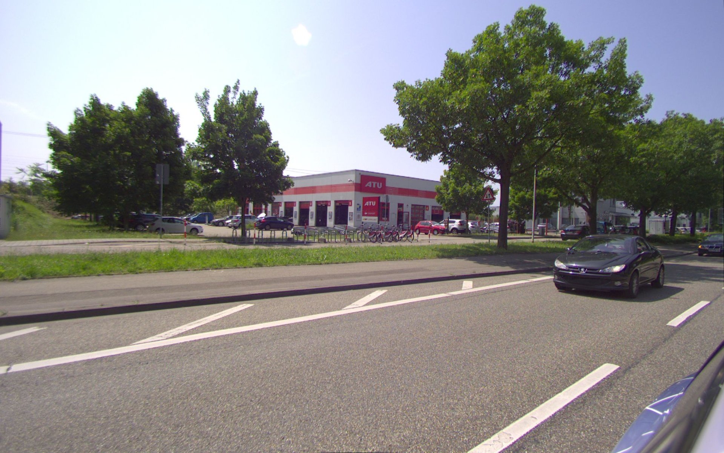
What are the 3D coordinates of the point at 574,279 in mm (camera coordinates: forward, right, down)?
(8552, 4968, 1256)

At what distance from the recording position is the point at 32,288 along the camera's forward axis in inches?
282

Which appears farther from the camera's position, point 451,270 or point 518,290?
point 451,270

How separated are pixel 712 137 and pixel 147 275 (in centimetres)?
3754

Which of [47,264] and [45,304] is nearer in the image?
[45,304]

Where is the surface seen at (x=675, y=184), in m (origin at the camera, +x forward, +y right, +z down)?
(29.52, 25.09, -2.85)

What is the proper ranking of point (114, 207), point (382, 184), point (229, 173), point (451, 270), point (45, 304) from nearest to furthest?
1. point (45, 304)
2. point (451, 270)
3. point (229, 173)
4. point (114, 207)
5. point (382, 184)

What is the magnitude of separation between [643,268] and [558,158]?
1222cm

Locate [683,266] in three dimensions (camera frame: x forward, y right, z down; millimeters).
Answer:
(15112, 13172, 1722)

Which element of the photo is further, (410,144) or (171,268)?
(410,144)

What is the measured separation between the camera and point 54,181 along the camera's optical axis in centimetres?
2263

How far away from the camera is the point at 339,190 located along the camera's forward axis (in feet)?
155

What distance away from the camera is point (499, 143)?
17188 mm

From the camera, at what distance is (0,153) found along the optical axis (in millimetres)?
48902

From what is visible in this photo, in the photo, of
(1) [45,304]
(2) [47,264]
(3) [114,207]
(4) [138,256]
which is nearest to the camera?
(1) [45,304]

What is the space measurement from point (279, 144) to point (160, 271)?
47.2 feet

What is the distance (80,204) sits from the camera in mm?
23283

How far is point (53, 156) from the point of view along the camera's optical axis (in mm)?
23685

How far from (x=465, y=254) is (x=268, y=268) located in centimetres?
876

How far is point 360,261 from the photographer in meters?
12.5

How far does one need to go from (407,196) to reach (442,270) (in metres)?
39.8

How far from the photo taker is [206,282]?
27.6 ft

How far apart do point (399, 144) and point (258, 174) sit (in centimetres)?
969
